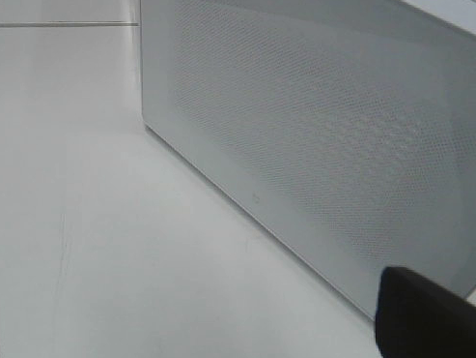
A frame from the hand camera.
The camera's distance to the microwave at pixel [316, 127] comes out to 33.9 centimeters.
Lining my fingers up with the microwave at pixel [316, 127] takes a sideways move of 9.4 centimeters to the right.
